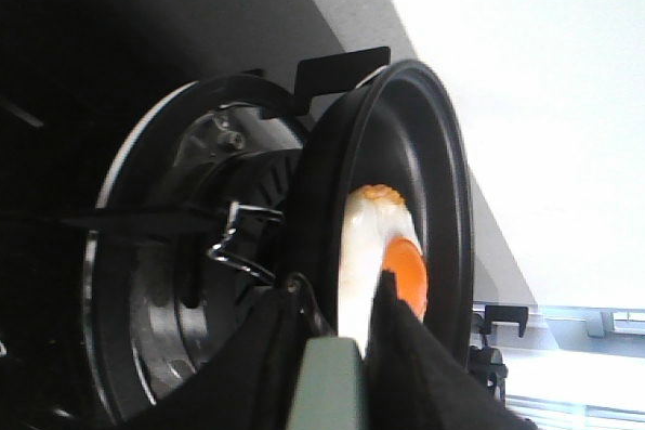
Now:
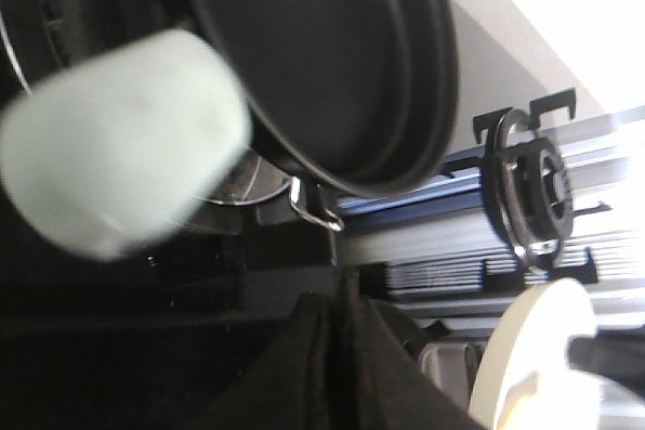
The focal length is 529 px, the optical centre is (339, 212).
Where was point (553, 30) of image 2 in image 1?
[511, 232]
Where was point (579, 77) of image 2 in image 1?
[519, 270]
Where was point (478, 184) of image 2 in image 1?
hidden
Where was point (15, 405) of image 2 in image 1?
out of view
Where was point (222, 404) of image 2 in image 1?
on the gripper
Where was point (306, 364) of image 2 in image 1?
on the gripper
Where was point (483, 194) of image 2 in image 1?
hidden
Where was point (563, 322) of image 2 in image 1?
out of view
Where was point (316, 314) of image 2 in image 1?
on the gripper
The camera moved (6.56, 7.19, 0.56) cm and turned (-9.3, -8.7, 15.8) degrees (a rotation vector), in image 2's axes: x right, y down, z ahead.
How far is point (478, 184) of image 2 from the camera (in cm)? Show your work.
In image 1: hidden, so can't triangulate
Depth ~ 50.0 cm
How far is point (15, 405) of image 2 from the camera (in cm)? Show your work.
In image 1: out of view, so can't triangulate
Depth ~ 17.1 cm
